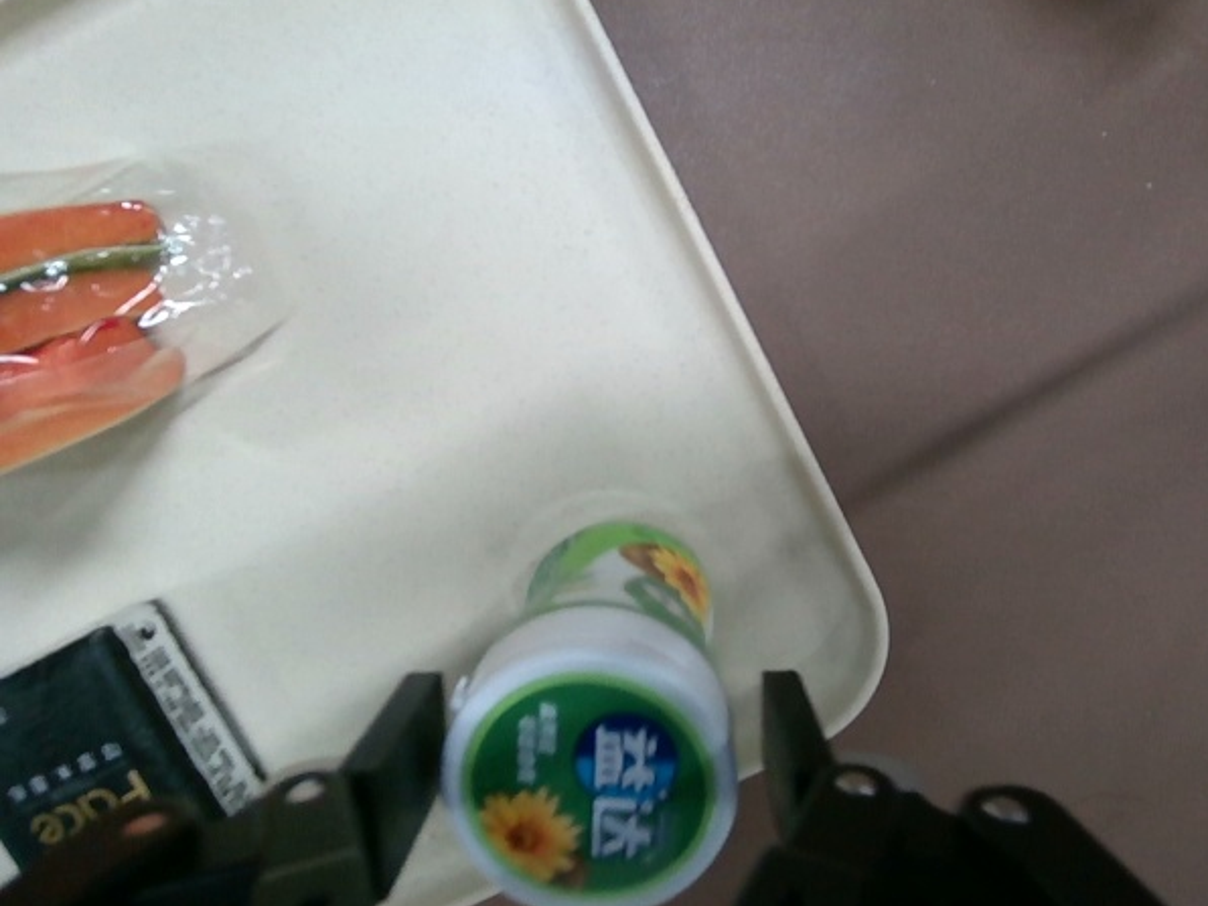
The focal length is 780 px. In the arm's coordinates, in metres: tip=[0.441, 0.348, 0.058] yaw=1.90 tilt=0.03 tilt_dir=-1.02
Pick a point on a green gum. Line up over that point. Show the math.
Green gum: pixel (600, 748)
Where the gripper would land: (608, 697)
Offset right in the image ≈ 0.000 m
Offset up in the image ≈ 0.001 m
Image right, in the arm's axes = (cos(yaw), sin(yaw)) = (cos(1.90), sin(1.90)) = (-0.323, 0.946)
Image up, in the arm's axes = (-sin(yaw), cos(yaw)) = (-0.946, -0.323)
Move = offset right × image right + offset up × image up = 0.000 × (-0.323, 0.946) + 0.001 × (-0.946, -0.323) = (-0.001, 0.000) m
Goal = tip + move = (0.441, 0.348) + (-0.001, 0.000) = (0.440, 0.348) m
Length of the move = √((-0.001)² + 0.000²) = 0.001 m
Already lined up (within 0.02 m)? 0.001 < 0.02, so yes
